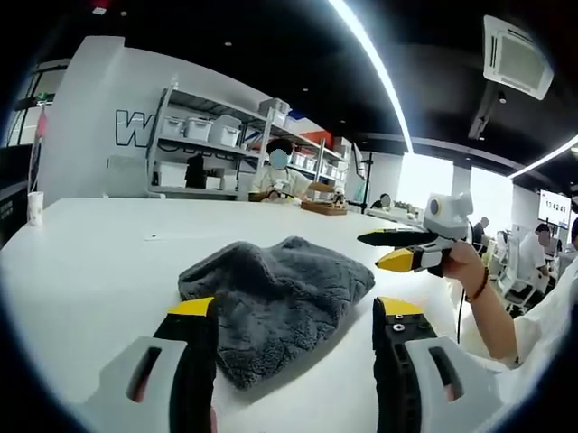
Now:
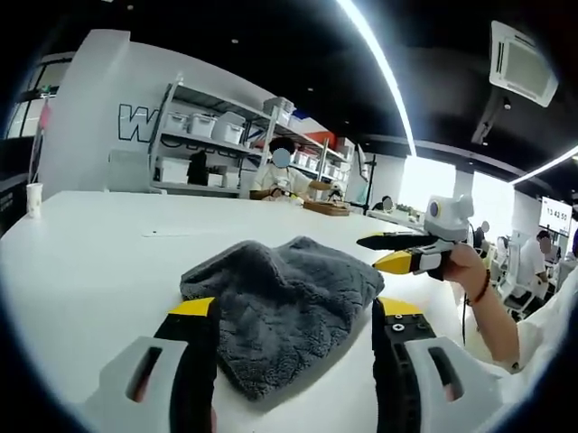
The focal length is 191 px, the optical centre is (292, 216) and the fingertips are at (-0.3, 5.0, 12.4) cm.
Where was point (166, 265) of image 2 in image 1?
[165, 267]
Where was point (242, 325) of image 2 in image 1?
[233, 319]
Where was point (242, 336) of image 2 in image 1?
[233, 330]
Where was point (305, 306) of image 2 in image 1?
[293, 302]
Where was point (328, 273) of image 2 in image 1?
[317, 271]
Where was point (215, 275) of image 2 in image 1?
[209, 274]
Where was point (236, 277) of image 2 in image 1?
[228, 275]
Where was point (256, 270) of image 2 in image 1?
[247, 269]
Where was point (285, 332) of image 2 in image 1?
[274, 326]
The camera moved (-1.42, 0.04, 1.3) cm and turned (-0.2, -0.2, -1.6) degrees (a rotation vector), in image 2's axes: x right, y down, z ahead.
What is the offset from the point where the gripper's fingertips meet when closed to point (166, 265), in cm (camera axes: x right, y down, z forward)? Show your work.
In image 1: (165, 267)
Lens distortion: too large to triangulate
Depth by eye ~ 25.3 cm
Right of the camera ~ -20.4 cm
Down from the camera ~ 8.0 cm
From the fingertips = (right, down, depth) - fingertips = (-20.4, 8.0, 25.3) - (-0.3, 5.0, 12.4) = (-20.1, 3.0, 12.9) cm
Between the fingers? no
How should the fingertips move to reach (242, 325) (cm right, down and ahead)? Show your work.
In image 1: (233, 319)
Lens distortion: too large to triangulate
Depth by eye ~ 14.6 cm
Right of the camera ~ -4.4 cm
Down from the camera ~ 9.7 cm
From the fingertips = (right, down, depth) - fingertips = (-4.4, 9.7, 14.6) - (-0.3, 5.0, 12.4) = (-4.1, 4.7, 2.2) cm
Between the fingers? no
